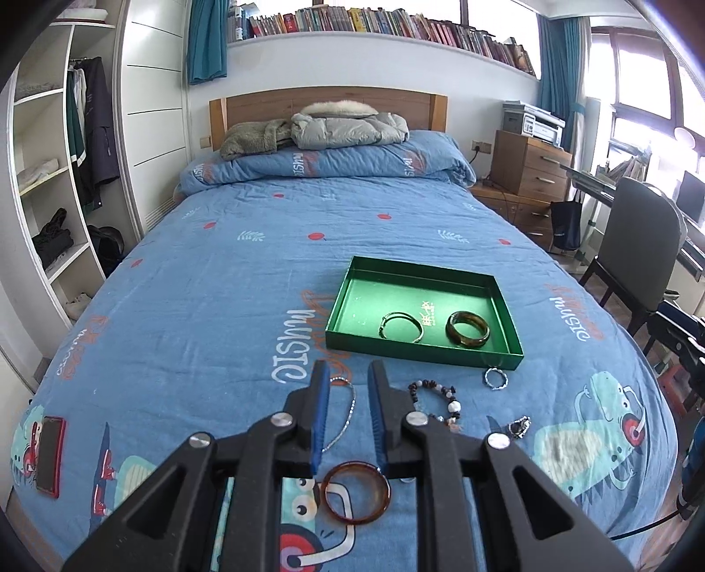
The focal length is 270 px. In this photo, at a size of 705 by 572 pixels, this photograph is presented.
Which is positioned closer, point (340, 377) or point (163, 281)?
point (340, 377)

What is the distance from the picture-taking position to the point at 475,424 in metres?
0.289

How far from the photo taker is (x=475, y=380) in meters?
0.342

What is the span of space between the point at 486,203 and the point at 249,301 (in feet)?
5.273

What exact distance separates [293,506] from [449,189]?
134.7 cm

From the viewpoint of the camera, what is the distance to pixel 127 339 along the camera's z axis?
1.274 ft

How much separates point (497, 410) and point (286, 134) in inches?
53.84

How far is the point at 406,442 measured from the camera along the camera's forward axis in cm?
7.3

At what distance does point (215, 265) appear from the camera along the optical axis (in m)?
0.580

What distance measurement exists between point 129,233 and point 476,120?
237.1cm

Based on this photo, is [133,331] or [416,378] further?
[133,331]

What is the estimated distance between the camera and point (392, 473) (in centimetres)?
6.6

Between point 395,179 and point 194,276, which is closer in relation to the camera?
point 194,276

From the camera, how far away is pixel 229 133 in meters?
1.159

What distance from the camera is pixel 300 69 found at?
126.0 cm

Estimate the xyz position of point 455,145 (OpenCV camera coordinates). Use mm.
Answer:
(650, -923, 1375)

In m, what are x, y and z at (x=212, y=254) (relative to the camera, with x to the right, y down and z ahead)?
(-0.345, -0.105, 0.620)

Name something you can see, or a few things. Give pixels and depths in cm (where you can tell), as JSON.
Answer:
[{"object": "silver chain", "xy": [346, 417]}, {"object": "green tray", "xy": [347, 303], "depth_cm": 47.3}, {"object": "thin metal bangle", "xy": [400, 326]}, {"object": "dark green bangle", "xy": [467, 329]}, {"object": "folded quilt", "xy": [325, 165], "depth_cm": 118.5}, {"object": "dark pendant", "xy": [519, 426], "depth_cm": 27.1}]
